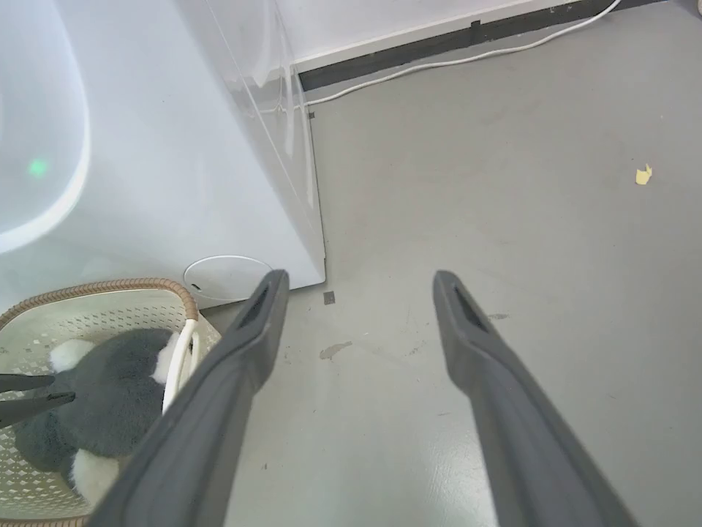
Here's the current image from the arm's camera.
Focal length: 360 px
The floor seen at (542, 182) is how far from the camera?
Approx. 56.0 cm.
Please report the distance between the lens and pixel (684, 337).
Approx. 40.6 cm.
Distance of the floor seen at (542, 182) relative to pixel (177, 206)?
Approx. 52.3 cm.
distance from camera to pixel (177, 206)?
Approx. 34.2 cm.
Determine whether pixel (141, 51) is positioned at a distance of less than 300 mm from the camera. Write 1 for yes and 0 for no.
1
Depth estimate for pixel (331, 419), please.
Approx. 43.9 cm.
